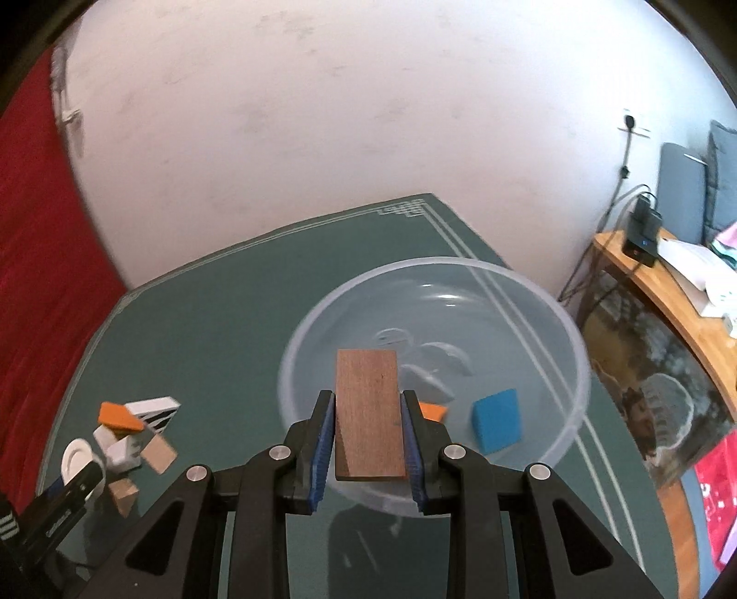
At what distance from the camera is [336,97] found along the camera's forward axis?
14.65 inches

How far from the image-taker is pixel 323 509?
0.150 metres

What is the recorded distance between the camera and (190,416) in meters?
0.222

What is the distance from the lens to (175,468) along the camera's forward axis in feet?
0.594

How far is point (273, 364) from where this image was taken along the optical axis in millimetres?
253

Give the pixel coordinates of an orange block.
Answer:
(433, 409)

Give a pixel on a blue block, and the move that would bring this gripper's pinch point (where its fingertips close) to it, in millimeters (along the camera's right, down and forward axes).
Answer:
[498, 422], offset (78, 25, 27)

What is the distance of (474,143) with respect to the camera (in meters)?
0.432

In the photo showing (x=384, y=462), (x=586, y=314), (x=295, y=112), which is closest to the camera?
(x=384, y=462)

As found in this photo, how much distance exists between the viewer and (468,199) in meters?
0.506

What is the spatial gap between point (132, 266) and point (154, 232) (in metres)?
0.136

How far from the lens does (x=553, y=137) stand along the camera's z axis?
0.407 metres

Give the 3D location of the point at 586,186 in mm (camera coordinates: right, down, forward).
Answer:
(512, -325, 470)

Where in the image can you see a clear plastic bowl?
[571, 368]

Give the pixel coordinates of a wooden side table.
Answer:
[667, 286]

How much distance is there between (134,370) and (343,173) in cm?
47.3

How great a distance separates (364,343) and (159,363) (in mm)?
273

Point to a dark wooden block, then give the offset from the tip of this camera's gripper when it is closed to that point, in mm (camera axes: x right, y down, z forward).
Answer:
[368,412], offset (-2, -1, -19)

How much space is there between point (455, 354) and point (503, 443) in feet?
0.270

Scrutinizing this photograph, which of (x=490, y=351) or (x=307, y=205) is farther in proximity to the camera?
(x=307, y=205)

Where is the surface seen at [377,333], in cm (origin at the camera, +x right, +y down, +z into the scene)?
(0.6, 0.9, 24.9)

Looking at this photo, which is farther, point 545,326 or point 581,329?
point 581,329
